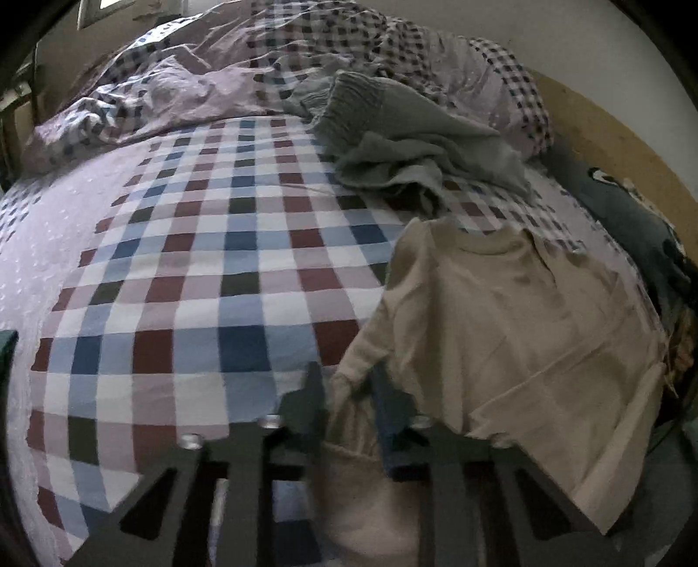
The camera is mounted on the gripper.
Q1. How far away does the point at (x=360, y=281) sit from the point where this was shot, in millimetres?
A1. 171 mm

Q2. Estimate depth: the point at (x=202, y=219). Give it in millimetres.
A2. 195 mm

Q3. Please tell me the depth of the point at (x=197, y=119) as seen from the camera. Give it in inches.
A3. 12.5 in

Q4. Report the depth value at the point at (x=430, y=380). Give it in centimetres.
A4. 12.8 cm

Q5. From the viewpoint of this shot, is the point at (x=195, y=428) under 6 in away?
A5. Yes

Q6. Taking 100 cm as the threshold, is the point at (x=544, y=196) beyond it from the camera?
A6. No

